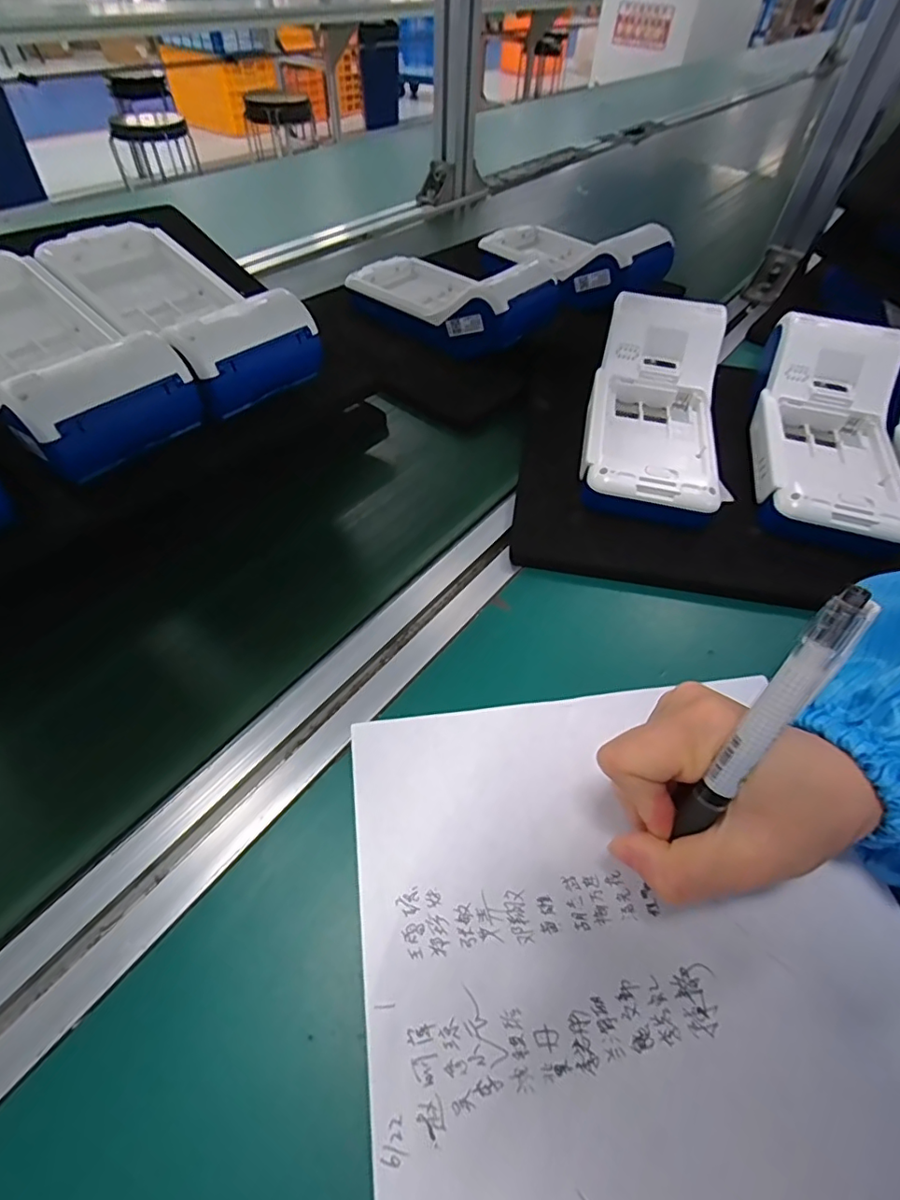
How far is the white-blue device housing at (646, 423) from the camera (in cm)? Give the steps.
Edges: (655, 296), (655, 521)
Real size: about 14.9 cm
Apparent size = 521 - 296 = 225 px
Focal length: about 520 px
Depth = focal length * real size / apparent size = 520 * 14.9 / 225 = 34.4 cm
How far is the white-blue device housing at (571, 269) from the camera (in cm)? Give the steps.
Edges: (482, 263), (674, 259)
Real size: about 19.2 cm
Apparent size = sqrt((674 - 482)^2 + (263 - 259)^2) = 192 px
Depth = focal length * real size / apparent size = 520 * 19.2 / 192 = 52.0 cm
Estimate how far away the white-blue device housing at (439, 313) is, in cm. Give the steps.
Edges: (346, 287), (559, 294)
Real size: about 18.8 cm
Apparent size = sqrt((559 - 346)^2 + (294 - 287)^2) = 213 px
Depth = focal length * real size / apparent size = 520 * 18.8 / 213 = 45.9 cm
